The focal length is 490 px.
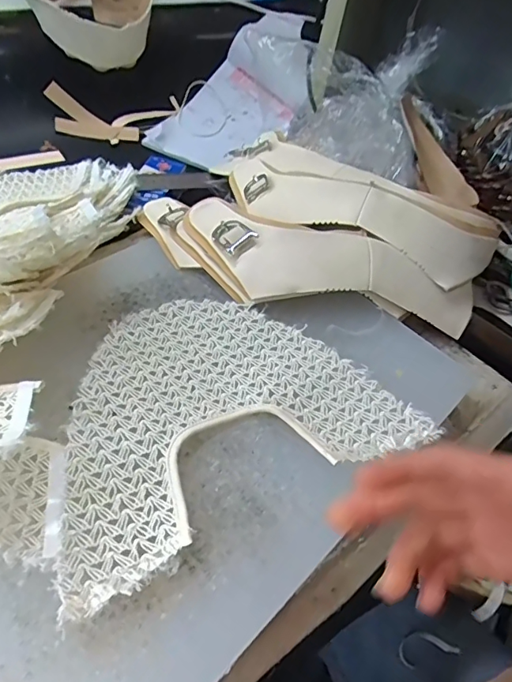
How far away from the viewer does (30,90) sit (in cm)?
54.7

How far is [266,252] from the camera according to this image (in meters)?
0.363

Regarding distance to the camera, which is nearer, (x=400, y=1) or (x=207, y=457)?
(x=207, y=457)

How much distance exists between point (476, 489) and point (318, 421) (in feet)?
0.355

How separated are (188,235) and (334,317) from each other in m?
0.132

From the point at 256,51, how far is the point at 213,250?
27.4 centimetres

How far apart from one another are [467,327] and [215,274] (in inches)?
8.50

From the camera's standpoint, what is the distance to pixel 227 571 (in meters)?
0.242

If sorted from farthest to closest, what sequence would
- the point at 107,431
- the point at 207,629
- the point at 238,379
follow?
the point at 238,379 > the point at 107,431 > the point at 207,629

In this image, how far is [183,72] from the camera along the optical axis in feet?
2.130

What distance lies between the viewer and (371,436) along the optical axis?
0.986 feet

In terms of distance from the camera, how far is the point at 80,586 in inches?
8.51

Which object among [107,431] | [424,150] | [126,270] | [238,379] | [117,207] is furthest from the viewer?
[424,150]

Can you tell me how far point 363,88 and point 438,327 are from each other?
0.255 meters

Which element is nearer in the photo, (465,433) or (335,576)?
(335,576)

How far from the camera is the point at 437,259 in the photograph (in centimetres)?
39.4

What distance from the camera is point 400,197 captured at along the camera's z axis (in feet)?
1.367

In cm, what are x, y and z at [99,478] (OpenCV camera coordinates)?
(-8.1, 7.2, 25.3)

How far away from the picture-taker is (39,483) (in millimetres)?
253

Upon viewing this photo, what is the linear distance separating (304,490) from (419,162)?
393 millimetres

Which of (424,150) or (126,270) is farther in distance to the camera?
(424,150)

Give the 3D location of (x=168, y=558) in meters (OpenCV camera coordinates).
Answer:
(-0.041, 0.103, 0.232)

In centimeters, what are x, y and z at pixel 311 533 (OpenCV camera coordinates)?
(3.0, 10.3, 26.1)
